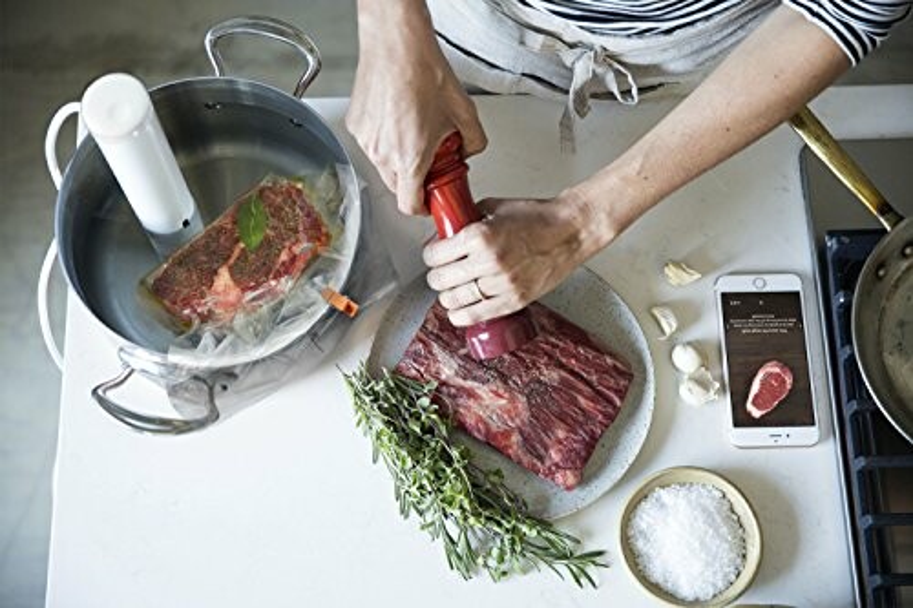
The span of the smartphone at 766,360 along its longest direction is 0.5 ft.
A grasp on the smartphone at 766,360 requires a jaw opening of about 0.2 ft.
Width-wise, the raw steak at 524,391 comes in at 0.4 ft.
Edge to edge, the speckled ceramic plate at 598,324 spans 0.8 ft.
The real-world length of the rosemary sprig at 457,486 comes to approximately 0.9 ft.
